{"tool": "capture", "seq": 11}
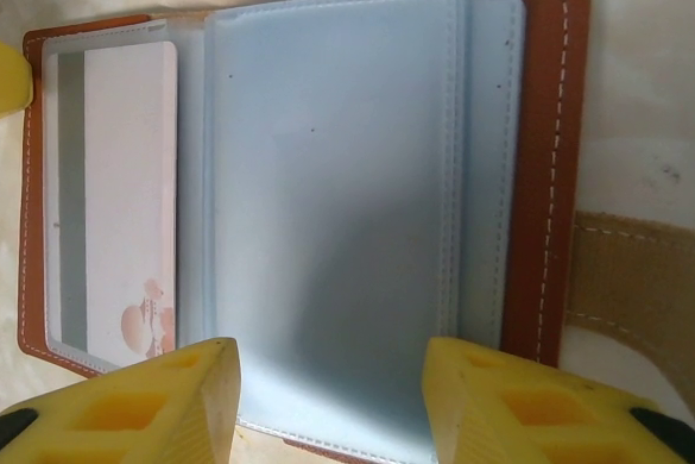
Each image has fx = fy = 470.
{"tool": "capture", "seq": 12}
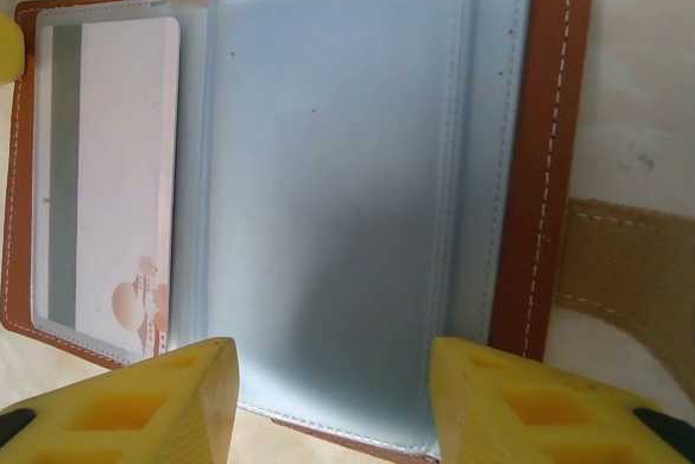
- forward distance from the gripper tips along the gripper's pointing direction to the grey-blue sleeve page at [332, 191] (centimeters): 1.8
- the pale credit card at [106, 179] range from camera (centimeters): 12.4
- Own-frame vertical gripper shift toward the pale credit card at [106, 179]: up
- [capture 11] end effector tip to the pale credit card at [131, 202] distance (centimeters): 6.7
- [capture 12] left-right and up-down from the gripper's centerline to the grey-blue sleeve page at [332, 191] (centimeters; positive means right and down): 0.0, -2.9
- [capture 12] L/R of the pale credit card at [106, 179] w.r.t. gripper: left
